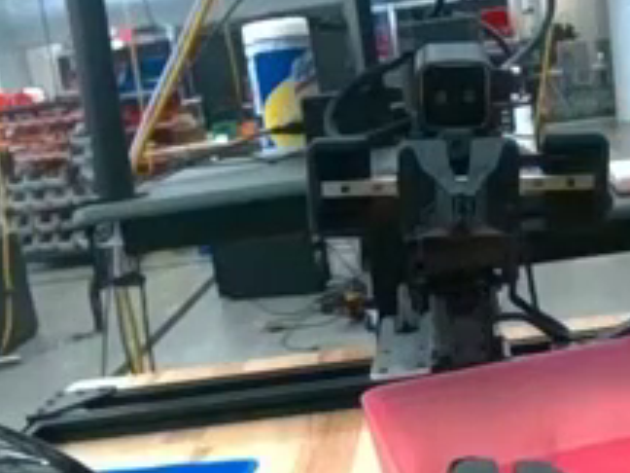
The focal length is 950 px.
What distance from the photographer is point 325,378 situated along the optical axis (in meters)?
0.84

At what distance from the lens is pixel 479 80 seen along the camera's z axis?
21.41 inches

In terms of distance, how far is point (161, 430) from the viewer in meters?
0.84

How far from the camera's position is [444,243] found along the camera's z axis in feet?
1.94

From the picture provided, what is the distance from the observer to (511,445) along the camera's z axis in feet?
2.00

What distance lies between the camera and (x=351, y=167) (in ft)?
1.99

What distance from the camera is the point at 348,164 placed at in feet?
1.99

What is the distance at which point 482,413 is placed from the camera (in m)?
0.60

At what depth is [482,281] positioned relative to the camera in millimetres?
627
